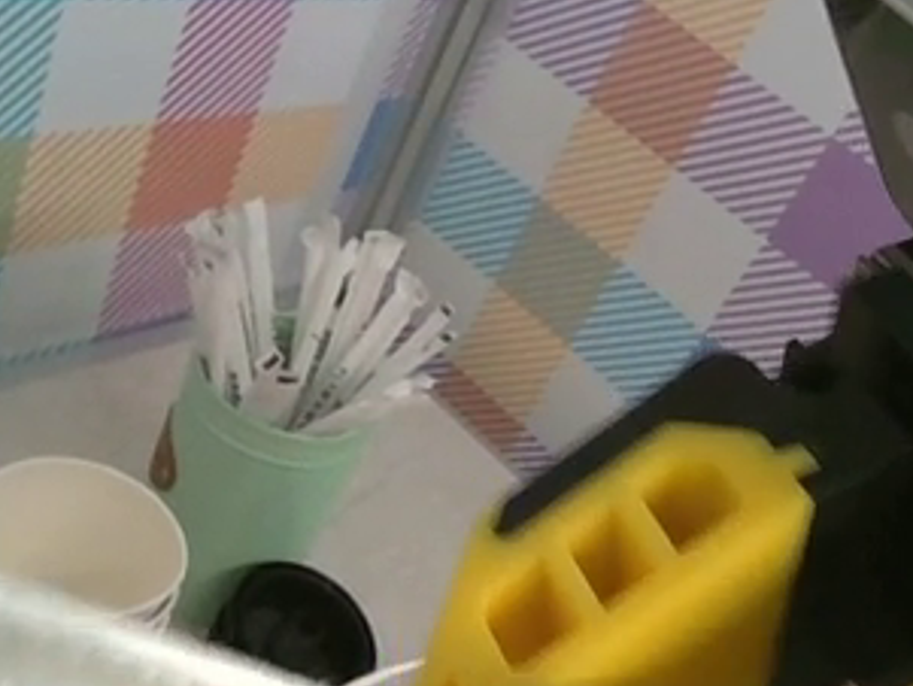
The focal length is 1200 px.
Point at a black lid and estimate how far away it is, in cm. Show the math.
Pixel: (295, 623)
Edge pixels: (232, 594), (374, 647)
Apparent size = √((374 - 232)² + (647 - 594)²) = 152 px
Physical size ≈ 8.5 cm
Distance from the camera = focal length × physical size / apparent size = 1200 × 8.5 / 152 = 67.1 cm
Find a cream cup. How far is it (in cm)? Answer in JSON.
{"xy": [77, 538], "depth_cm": 48.4}
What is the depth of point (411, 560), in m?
0.810
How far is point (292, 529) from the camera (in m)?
0.666
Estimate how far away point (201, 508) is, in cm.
64.0
